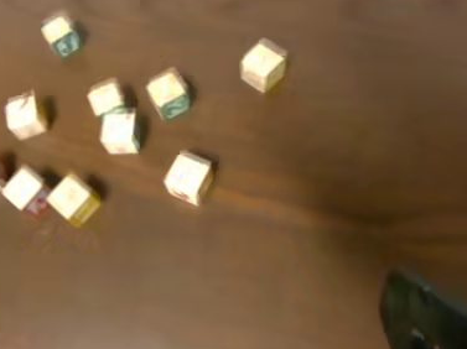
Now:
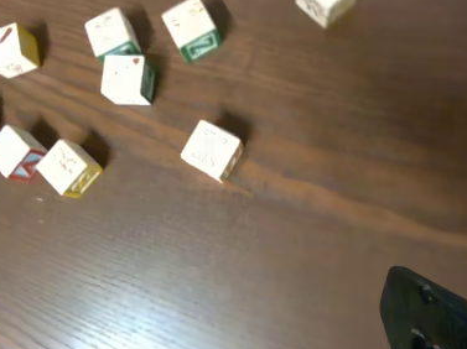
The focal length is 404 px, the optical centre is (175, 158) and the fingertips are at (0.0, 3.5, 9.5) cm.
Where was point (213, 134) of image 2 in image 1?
[190, 158]
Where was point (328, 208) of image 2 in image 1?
[284, 216]
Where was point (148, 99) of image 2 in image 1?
[136, 148]
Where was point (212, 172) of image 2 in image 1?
[190, 191]
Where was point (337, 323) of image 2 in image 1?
[300, 303]
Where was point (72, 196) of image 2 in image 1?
[75, 224]
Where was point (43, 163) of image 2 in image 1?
[53, 195]
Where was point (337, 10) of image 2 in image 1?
[271, 79]
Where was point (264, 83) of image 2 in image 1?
[224, 133]
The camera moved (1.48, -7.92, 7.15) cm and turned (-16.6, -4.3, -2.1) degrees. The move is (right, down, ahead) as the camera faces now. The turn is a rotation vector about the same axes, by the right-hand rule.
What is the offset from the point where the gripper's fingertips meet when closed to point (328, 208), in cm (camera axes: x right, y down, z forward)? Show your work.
In image 1: (284, 216)
Lens distortion: small
Without the rotation = (284, 216) rotated by (16.6, 4.3, 2.1) degrees = (317, 103)
Shift in y = 103 - 208 = -105 px
Pixels from centre = 103 - 158 = -55 px
Depth = (focal length * move down - pixels from centre * move ahead) / shift = (404 * (-7.92) - (-55) * 7.15) / (-105) = (-3199.68 - (-393.25)) / (-105) = -2806.43 / (-105) = 26.7 cm
Right of the camera = (x - centre x) * depth / focal length = (328 - 175) * 26.7 / 404 = 10.1 cm
Down from the camera = (y - centre y) * depth / focal length = (208 - 158) * 26.7 / 404 = 3.3 cm
Offset = (right, down, depth) - fingertips = (10.1, 3.3, 26.7) - (0.0, 3.5, 9.5) = (10.1, -0.2, 17.2) cm
Between the fingers? no
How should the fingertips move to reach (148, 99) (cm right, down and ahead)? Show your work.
In image 1: (136, 148)
Lens distortion: small
Without the rotation = (136, 148) rotated by (16.6, 4.3, 2.1) degrees = (168, 26)
Shift in y = 26 - 99 = -73 px
Pixels from centre = 26 - 158 = -132 px
Depth = (focal length * move down - pixels from centre * move ahead) / shift = (404 * (-7.92) - (-132) * 7.15) / (-73) = (-3199.68 - (-943.8)) / (-73) = -2255.88 / (-73) = 30.9 cm
Right of the camera = (x - centre x) * depth / focal length = (148 - 175) * 30.9 / 404 = -2.1 cm
Down from the camera = (y - centre y) * depth / focal length = (99 - 158) * 30.9 / 404 = -4.5 cm
Offset = (right, down, depth) - fingertips = (-2.1, -4.5, 30.9) - (0.0, 3.5, 9.5) = (-2.1, -8.0, 21.4) cm
Between the fingers? no
